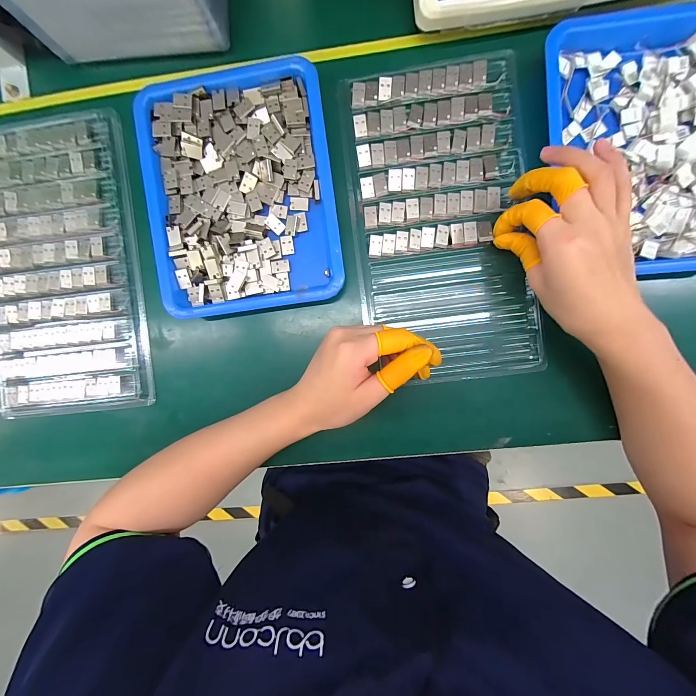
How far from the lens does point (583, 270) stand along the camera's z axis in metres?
0.218

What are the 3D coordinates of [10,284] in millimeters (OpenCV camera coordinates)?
(-346, -65, 312)

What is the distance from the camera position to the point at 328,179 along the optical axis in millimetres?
274

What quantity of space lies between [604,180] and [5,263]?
1.769 feet

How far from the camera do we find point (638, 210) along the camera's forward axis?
0.900ft

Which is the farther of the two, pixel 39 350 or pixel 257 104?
pixel 39 350

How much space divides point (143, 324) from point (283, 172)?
0.679 ft

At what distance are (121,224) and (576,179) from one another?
400 mm

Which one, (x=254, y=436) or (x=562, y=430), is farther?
(x=562, y=430)

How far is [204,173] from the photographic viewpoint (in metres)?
0.289

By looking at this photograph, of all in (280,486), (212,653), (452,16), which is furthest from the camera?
(280,486)

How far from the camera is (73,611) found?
0.652 feet

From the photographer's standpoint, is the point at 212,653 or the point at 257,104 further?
the point at 257,104

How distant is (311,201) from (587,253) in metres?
0.230

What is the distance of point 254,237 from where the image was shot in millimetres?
294

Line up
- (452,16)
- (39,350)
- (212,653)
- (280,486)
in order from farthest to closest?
(280,486) → (39,350) → (452,16) → (212,653)

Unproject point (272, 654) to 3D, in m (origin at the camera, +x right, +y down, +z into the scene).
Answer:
(-0.047, 0.189, 0.188)

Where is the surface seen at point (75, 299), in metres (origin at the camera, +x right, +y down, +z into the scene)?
(-0.278, -0.050, 0.310)

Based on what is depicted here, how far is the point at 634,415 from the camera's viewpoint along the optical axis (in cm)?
25.4

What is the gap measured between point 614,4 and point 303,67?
27.3 cm

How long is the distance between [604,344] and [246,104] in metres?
0.364

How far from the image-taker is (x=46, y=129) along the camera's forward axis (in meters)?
0.301

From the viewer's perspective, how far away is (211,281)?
11.38 inches
